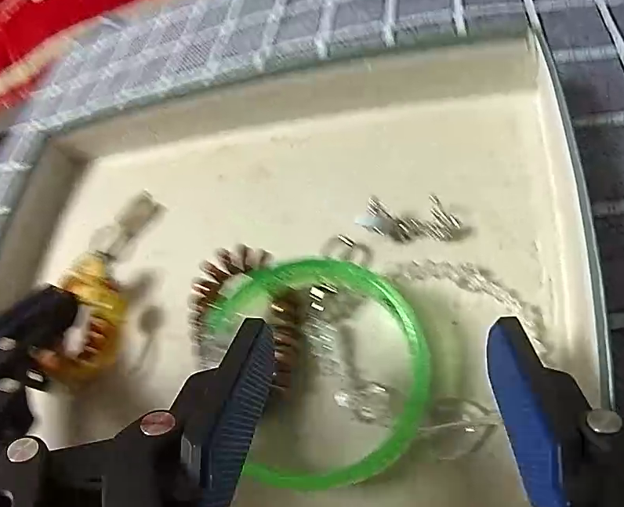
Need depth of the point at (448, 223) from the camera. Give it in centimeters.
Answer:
approximately 17.1 cm
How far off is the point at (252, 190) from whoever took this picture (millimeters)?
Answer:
approximately 217 mm
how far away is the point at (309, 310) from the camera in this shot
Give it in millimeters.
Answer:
approximately 168 mm
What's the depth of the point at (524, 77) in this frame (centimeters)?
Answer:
approximately 17.6 cm
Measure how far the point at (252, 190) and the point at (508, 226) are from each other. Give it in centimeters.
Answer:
approximately 11.3 cm
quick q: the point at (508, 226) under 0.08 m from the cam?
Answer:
no
